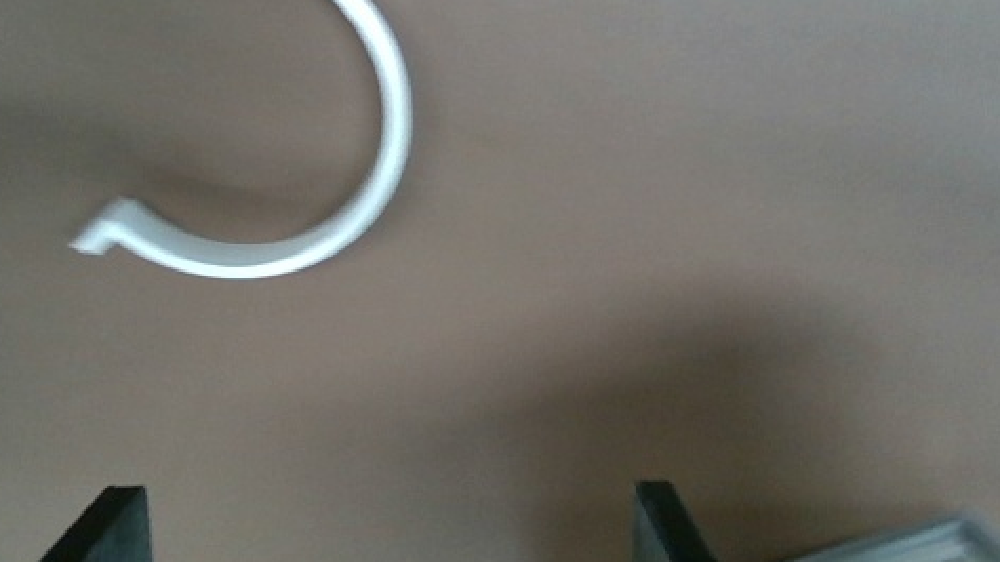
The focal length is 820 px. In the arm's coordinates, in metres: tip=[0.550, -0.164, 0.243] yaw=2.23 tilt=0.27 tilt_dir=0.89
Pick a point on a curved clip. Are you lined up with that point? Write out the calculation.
Curved clip: at (129, 224)
Going straight down, the gripper lands at: (392, 154)
Offset right in the image ≈ -0.127 m
Offset up in the image ≈ -0.030 m
Image right, in the arm's axes = (cos(yaw), sin(yaw)) = (cos(2.23), sin(2.23)) = (-0.612, 0.790)
Image up, in the arm's axes = (-sin(yaw), cos(yaw)) = (-0.790, -0.612)
Move = offset right × image right + offset up × image up = -0.127 × (-0.612, 0.790) + (-0.030) × (-0.790, -0.612) = (0.101, -0.082) m
Target = tip + move = (0.550, -0.164) + (0.101, -0.082) = (0.651, -0.246) m
Distance to move = √(0.101² + (-0.082)²) = 0.130 m
Lined up (within 0.02 m)? 0.130 ≥ 0.02, so no
